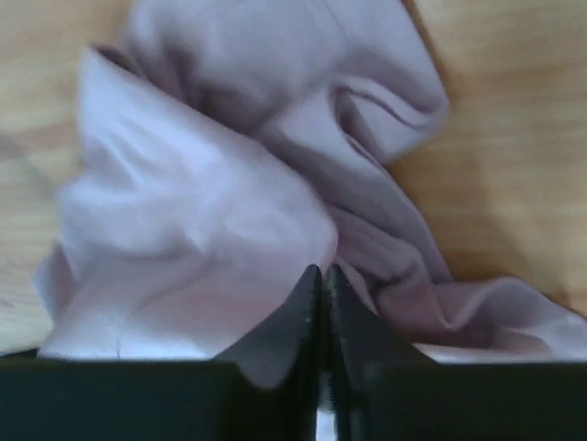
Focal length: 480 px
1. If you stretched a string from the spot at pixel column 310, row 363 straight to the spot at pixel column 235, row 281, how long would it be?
10.8 cm
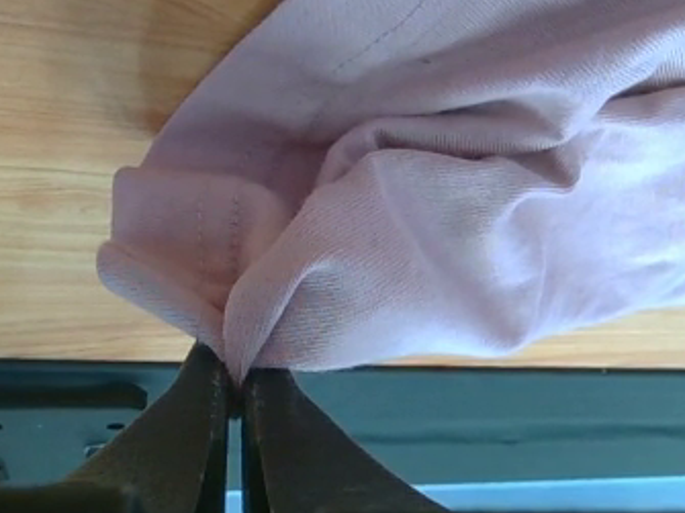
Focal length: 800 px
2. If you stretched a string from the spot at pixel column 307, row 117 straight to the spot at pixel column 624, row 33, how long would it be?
6.0 cm
